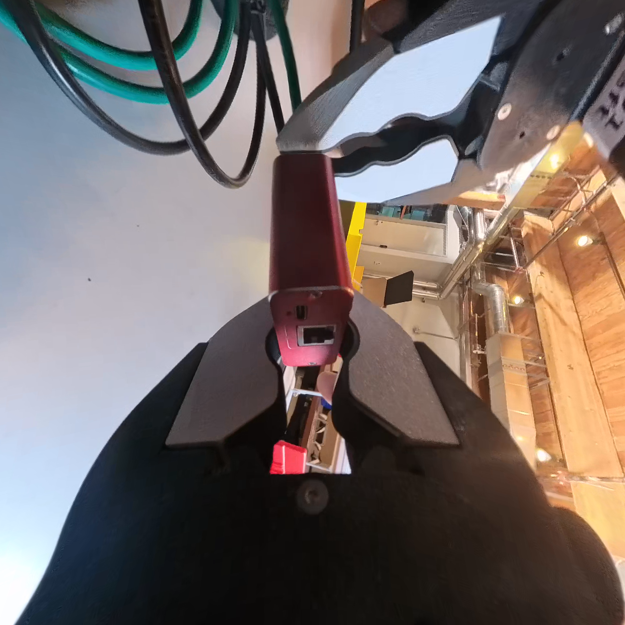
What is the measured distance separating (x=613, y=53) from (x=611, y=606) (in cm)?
154.6

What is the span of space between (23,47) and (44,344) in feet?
0.35

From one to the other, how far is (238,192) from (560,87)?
219 millimetres

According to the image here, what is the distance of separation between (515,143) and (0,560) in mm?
311

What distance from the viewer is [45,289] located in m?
0.11

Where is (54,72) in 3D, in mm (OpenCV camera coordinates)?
(-79, -74, 81)

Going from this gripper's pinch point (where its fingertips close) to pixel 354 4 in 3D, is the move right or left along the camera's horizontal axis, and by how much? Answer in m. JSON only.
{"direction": "right", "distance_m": 0.084}

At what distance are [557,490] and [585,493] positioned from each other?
37.7cm

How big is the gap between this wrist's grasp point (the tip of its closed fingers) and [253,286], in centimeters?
19.1

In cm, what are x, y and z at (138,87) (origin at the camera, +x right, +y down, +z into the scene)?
(-7.5, -9.6, 11.2)

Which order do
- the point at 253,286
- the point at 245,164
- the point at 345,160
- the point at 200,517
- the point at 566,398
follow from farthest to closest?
the point at 566,398
the point at 253,286
the point at 245,164
the point at 345,160
the point at 200,517

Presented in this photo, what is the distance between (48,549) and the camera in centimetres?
13.2

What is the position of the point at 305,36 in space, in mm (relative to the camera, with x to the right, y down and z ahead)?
(-8, -340, 323)

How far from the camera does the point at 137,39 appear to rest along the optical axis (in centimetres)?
12.5

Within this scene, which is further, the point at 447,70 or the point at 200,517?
the point at 447,70

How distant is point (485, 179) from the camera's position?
157mm

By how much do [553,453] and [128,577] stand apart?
15.062 ft

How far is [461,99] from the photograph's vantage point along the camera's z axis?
116 millimetres

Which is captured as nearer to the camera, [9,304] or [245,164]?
[9,304]

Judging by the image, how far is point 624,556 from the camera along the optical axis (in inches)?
81.42

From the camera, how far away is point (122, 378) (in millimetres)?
156

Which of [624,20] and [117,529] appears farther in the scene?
[624,20]

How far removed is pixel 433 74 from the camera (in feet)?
0.34

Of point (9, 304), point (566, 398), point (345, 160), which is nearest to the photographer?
point (9, 304)

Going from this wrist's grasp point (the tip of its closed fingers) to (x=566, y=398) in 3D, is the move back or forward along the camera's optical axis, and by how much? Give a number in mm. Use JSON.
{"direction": "forward", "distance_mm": 2582}

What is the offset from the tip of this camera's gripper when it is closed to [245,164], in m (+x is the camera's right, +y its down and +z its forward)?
(-0.039, -0.079, 0.012)

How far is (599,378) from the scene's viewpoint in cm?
278.2
